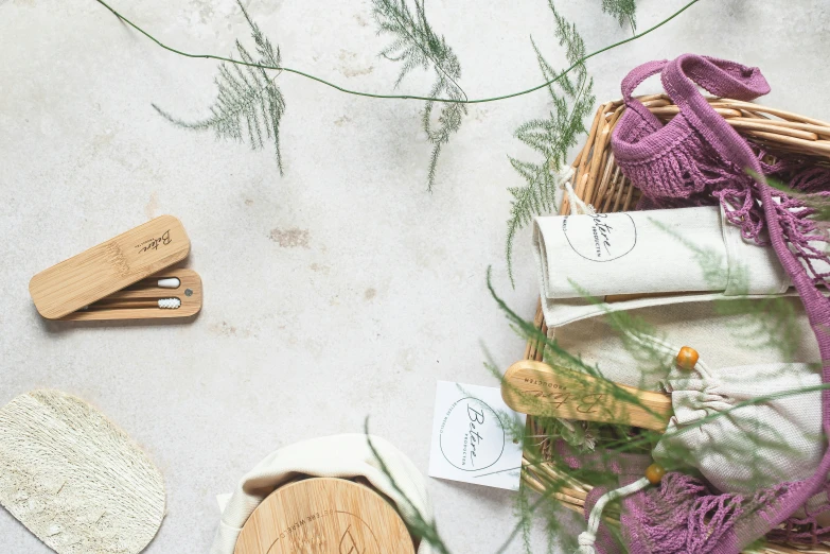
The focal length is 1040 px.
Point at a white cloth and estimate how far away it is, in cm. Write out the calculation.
Position in the image: (648, 259)
Endpoints: (537, 261), (777, 259)
Span in pixels = sqrt((777 - 537)**2 + (261 - 259)**2) = 240 px
Real span ~ 13.5 cm
Distance = focal length * real span / span in pixels = 1040 * 13.5 / 240 = 58.5 cm
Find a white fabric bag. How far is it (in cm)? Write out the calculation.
Position in the image: (744, 428)
Endpoints: (666, 430), (820, 421)
Span in pixels = sqrt((820 - 666)**2 + (430 - 421)**2) = 154 px
Real span ~ 8.7 cm
Distance = focal length * real span / span in pixels = 1040 * 8.7 / 154 = 58.8 cm
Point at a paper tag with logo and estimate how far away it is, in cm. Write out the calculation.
Position in the image: (475, 436)
Endpoints: (446, 381), (498, 487)
Span in pixels = sqrt((498 - 446)**2 + (487 - 381)**2) = 118 px
Real span ~ 7.5 cm
Distance = focal length * real span / span in pixels = 1040 * 7.5 / 118 = 66.1 cm
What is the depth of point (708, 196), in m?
0.61
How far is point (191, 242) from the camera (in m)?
0.68
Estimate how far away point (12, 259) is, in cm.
69.1
